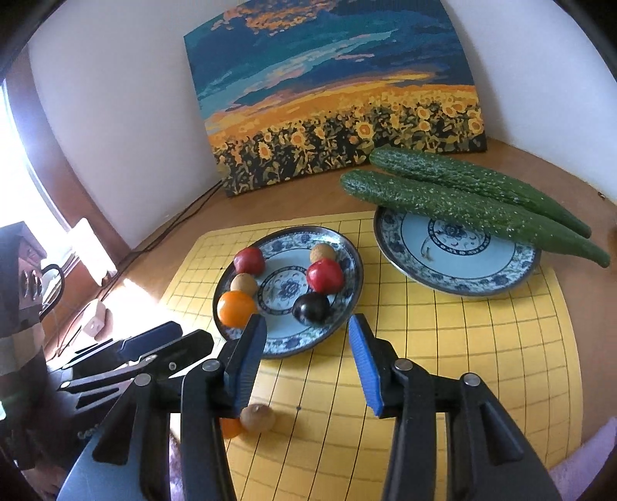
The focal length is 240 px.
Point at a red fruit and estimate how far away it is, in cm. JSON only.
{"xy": [324, 275], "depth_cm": 18.6}
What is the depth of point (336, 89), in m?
0.307
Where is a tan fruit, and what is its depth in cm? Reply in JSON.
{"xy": [322, 251], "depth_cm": 21.0}
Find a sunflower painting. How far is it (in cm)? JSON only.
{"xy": [303, 86], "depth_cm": 31.2}
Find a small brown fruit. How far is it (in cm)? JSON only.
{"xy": [258, 418], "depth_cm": 12.6}
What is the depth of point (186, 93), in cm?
36.0
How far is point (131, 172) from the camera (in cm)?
38.7
